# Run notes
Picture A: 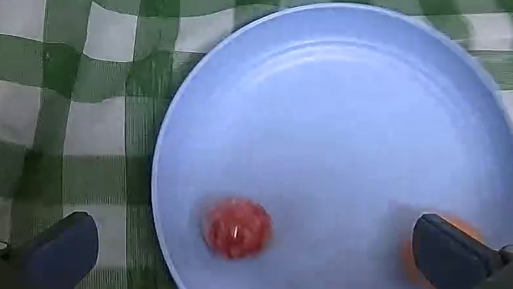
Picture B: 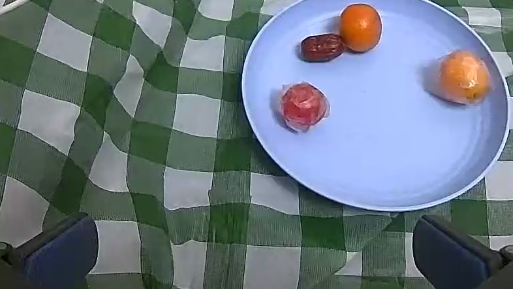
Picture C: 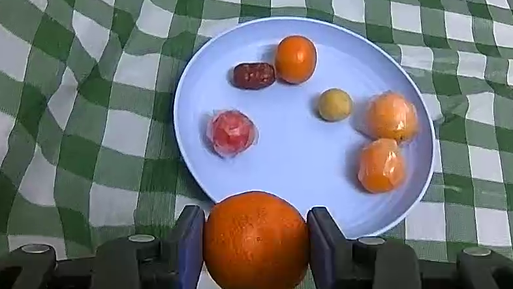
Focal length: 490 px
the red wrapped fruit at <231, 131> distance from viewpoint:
12.9 in
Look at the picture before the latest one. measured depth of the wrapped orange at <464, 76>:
12.9 in
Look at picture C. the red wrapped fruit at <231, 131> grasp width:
1.3 in
